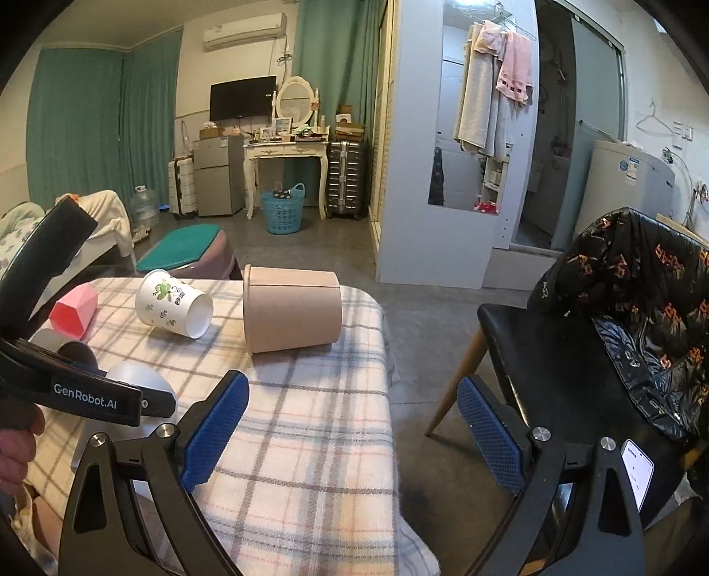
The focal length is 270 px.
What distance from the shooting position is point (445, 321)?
1.195 metres

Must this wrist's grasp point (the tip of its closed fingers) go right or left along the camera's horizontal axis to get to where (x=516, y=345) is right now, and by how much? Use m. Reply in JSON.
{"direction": "right", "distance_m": 0.263}

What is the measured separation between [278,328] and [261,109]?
9.191ft

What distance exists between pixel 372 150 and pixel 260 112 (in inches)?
47.32

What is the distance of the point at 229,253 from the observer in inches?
27.35

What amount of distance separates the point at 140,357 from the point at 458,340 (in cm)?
109.4

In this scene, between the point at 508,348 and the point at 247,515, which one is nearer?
the point at 247,515

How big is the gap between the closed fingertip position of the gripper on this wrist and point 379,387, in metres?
0.117

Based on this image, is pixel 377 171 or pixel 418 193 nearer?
pixel 418 193

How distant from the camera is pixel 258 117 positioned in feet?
7.139

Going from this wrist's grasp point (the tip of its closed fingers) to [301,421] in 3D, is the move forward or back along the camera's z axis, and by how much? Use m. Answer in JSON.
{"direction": "forward", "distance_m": 0.072}

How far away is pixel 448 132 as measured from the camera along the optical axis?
3.391 feet

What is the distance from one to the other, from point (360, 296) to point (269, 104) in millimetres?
2700

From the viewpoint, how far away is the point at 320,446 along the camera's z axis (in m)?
0.183

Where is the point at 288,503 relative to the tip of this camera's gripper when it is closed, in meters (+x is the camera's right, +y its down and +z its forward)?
(-0.045, 0.100, 0.012)

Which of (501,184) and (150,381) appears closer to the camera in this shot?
(150,381)

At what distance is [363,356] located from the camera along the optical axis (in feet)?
0.878

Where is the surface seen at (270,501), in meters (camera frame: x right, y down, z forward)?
(-0.056, 0.137, 0.140)

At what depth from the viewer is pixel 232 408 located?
0.094 m

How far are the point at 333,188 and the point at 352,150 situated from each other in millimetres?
372

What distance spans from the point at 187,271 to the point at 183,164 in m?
2.362

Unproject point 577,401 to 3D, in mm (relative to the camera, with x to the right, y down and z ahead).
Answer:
(331, 153, 283)

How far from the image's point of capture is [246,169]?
2.139m

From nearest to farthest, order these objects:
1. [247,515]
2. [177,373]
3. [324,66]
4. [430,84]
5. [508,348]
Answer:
[247,515] → [177,373] → [508,348] → [430,84] → [324,66]

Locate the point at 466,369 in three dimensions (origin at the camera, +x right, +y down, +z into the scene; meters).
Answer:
(0.233, 0.149, 0.522)

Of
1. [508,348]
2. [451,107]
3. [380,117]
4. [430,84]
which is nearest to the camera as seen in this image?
[508,348]

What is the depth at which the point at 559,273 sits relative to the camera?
0.499 m
